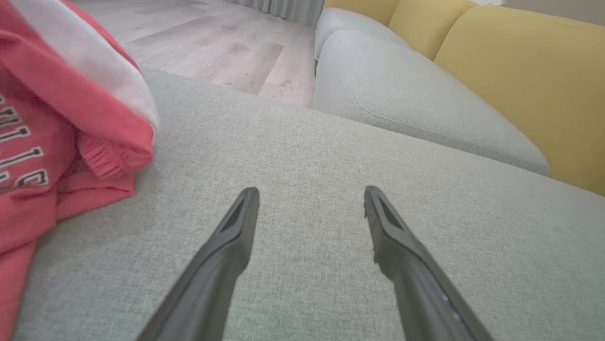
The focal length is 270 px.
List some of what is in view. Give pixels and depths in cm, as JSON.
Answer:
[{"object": "garment", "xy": [33, 145], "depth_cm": 13.6}]

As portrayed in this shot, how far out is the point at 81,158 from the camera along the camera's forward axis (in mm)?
172

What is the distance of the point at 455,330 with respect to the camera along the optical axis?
0.05 metres

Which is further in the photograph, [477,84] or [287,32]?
[287,32]

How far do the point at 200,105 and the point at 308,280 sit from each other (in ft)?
0.78

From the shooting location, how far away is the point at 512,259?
217mm

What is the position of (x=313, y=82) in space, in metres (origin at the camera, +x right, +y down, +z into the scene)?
(0.071, -0.547, 1.648)

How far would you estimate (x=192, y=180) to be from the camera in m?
0.20

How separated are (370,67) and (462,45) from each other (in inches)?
30.46

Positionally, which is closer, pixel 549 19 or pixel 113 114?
pixel 113 114

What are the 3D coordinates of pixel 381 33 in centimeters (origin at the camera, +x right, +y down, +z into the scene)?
(47.6, -81.6, 156.7)

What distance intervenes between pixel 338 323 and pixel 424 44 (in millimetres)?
1821

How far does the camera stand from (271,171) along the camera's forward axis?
0.23 metres

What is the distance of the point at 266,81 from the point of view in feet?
4.79

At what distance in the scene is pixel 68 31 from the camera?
0.14m

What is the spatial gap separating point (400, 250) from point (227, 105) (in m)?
0.30

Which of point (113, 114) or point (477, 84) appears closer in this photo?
point (113, 114)

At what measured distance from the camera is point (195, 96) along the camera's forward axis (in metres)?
0.32
